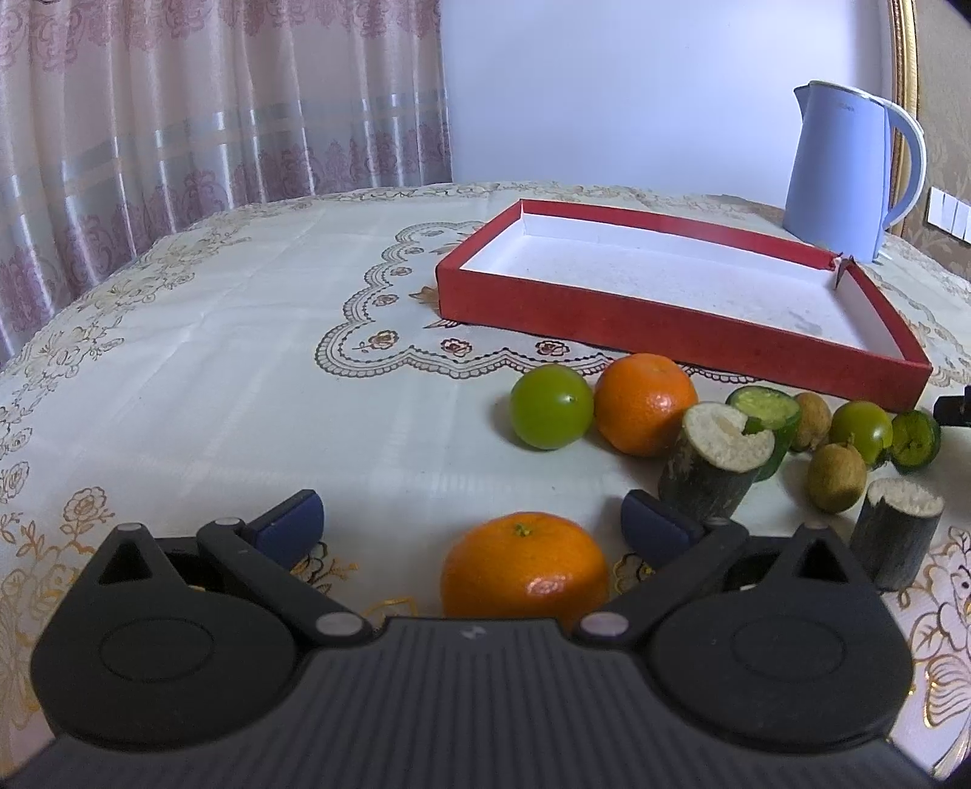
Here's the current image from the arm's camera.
What would you say the width of the green fruit @ (551, 408) is, in cm?
3.3 cm
Locate a cucumber slice and estimate the distance from the camera (cm).
(766, 413), 14.7 cm
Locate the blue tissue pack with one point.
not in this picture
Where in the image do you see an empty red tray, and how far from the camera (in cm)?
(668, 331), 22.0 cm
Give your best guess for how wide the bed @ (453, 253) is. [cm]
not in frame
